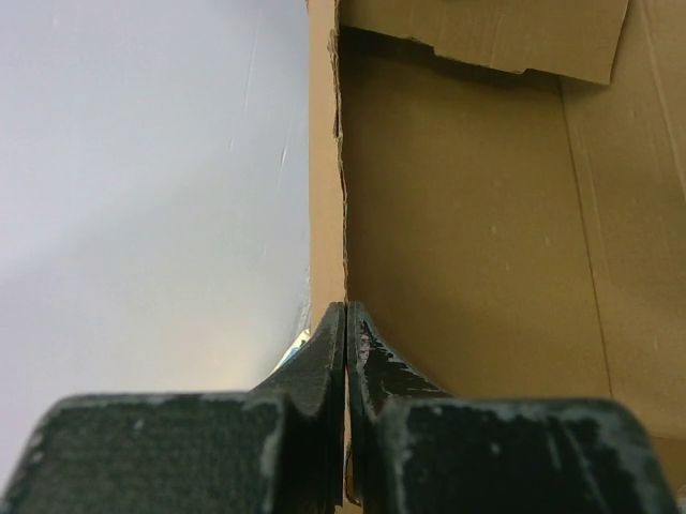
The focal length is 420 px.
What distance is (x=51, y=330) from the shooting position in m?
0.54

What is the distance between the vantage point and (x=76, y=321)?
54.6 cm

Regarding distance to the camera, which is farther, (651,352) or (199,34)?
(199,34)

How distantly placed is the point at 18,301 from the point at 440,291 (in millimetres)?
538

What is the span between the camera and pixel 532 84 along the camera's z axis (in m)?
0.27

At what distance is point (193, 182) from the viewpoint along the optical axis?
53.3 cm

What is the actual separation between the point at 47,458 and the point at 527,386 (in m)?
0.24

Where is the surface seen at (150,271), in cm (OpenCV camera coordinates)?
(-26.6, 2.0, 55.7)

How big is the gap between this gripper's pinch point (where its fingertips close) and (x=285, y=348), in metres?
0.56

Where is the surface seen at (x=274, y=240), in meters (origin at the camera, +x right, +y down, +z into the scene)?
(-0.107, -0.023, 0.604)

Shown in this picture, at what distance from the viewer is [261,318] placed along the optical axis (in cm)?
64.8

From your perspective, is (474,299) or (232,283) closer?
(474,299)

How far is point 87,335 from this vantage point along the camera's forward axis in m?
0.56

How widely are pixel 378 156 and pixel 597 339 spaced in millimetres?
171

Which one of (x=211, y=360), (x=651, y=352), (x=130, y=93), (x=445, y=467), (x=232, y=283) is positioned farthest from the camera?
(x=211, y=360)

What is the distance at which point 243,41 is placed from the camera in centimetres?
49.4

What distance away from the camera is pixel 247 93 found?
51.6 centimetres

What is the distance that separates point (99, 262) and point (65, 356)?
0.14m

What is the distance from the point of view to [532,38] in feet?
0.75

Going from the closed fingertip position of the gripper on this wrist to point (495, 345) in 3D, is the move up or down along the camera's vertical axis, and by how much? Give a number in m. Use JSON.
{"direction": "down", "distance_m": 0.031}

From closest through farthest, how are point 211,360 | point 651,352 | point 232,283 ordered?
point 651,352 < point 232,283 < point 211,360

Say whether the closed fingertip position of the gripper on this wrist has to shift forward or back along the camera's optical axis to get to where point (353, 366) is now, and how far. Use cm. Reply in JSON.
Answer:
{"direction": "back", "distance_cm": 5.8}

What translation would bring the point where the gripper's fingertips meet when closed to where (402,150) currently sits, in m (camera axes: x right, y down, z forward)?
(0.033, -0.080, 0.090)

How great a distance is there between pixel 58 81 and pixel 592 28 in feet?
1.64

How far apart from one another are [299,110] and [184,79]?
0.14 meters

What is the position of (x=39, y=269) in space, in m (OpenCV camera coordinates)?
(-0.379, 0.016, 0.505)

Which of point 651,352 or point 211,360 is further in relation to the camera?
point 211,360
